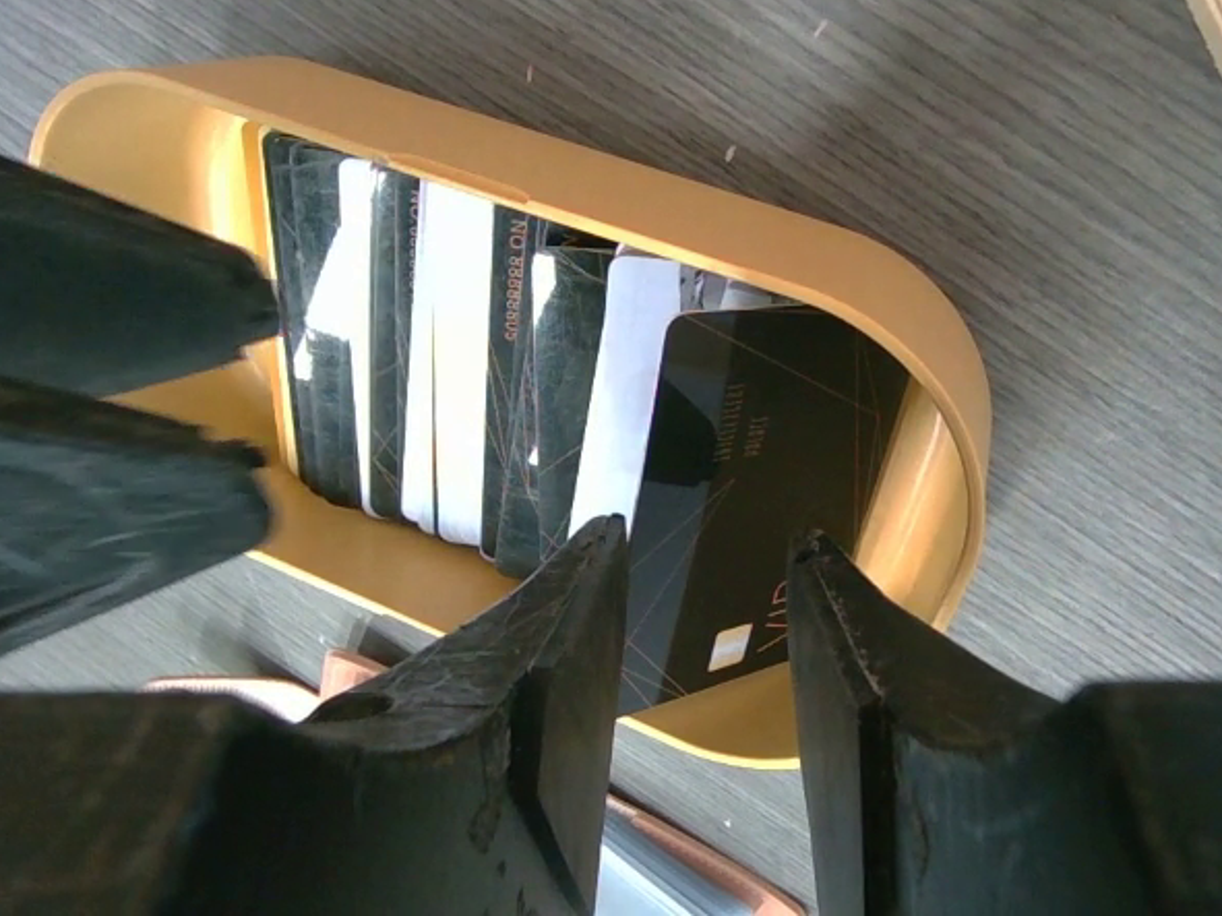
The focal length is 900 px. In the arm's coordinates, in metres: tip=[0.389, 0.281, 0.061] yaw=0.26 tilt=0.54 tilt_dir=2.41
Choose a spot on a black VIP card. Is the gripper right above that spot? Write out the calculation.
Black VIP card: at (780, 389)
Where the gripper would land: (731, 499)
Offset right in the picture ≈ 0.006 m
Offset up in the picture ≈ 0.019 m
Picture right, in the arm's axes = (cos(yaw), sin(yaw)) = (cos(0.26), sin(0.26)) = (0.966, 0.257)
Picture up, in the arm's axes = (-sin(yaw), cos(yaw)) = (-0.257, 0.966)
Move = offset right × picture right + offset up × picture up = 0.006 × (0.966, 0.257) + 0.019 × (-0.257, 0.966) = (0.001, 0.020) m
Goal = tip + move = (0.389, 0.281) + (0.001, 0.020) = (0.390, 0.301) m
Distance to move = √(0.001² + 0.020²) = 0.02002 m
Lined up (within 0.02 m)? 0.02002 ≥ 0.02, so no
